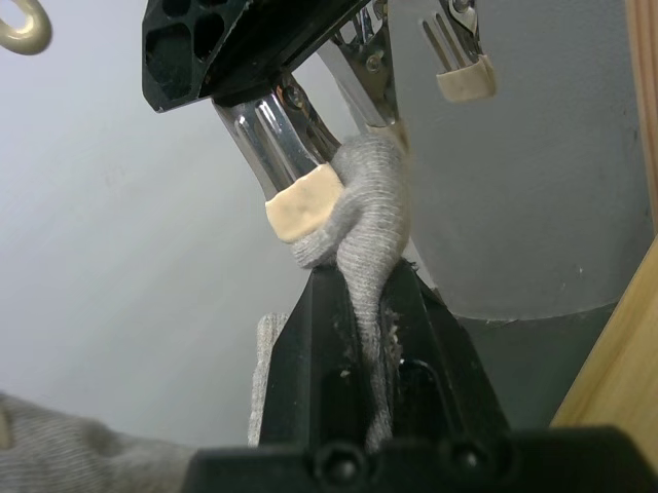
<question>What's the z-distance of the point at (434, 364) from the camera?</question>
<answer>2.5 inches</answer>
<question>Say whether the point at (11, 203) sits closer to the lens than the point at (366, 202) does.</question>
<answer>no</answer>
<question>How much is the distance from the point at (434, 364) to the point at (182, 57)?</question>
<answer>3.1 inches</answer>
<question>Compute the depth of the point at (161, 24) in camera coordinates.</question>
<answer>3.2 inches</answer>
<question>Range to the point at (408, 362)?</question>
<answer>2.5 inches</answer>
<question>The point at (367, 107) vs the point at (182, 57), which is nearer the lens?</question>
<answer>the point at (182, 57)</answer>
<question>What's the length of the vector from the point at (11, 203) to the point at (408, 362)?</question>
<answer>30.9 inches</answer>
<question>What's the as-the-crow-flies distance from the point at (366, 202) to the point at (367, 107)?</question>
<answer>2.4 inches</answer>
